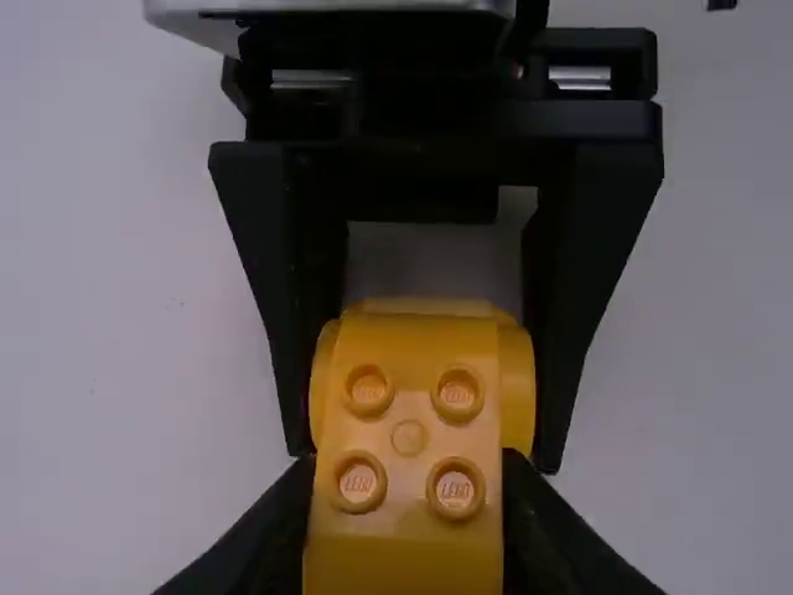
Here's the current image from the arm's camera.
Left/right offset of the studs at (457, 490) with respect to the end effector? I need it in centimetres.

right 0.8 centimetres

